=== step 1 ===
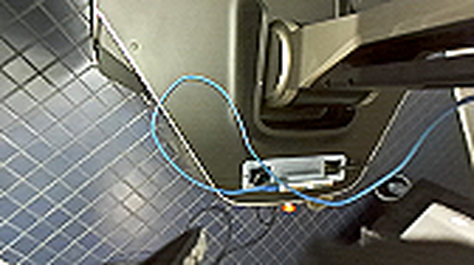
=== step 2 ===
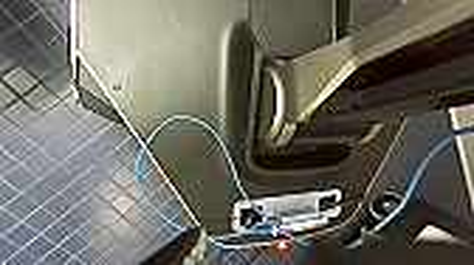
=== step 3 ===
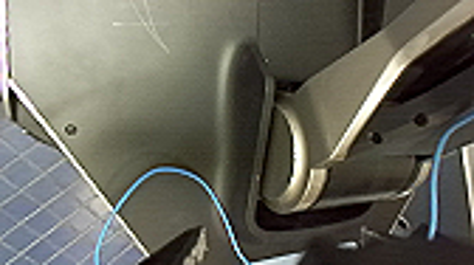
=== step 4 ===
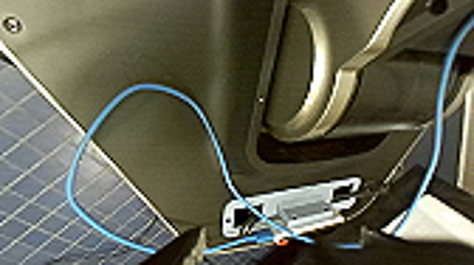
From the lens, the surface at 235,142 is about 247 mm away.
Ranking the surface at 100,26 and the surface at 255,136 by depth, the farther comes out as the surface at 255,136.
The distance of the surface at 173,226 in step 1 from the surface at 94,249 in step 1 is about 220 mm.
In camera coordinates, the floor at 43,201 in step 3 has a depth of 512 mm.
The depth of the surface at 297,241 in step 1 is 944 mm.
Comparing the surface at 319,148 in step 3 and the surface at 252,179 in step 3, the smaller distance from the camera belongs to the surface at 319,148 in step 3.
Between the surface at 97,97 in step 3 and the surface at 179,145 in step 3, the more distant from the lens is the surface at 179,145 in step 3.
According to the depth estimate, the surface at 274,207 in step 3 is 257 mm from the camera.
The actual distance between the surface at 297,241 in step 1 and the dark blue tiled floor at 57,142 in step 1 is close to 832 mm.
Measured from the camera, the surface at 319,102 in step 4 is 177 mm away.
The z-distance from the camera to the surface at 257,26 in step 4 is 198 mm.
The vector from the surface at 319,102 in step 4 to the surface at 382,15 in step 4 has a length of 61 mm.
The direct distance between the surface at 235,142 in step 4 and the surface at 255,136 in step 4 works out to 23 mm.
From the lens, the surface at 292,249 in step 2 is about 898 mm away.
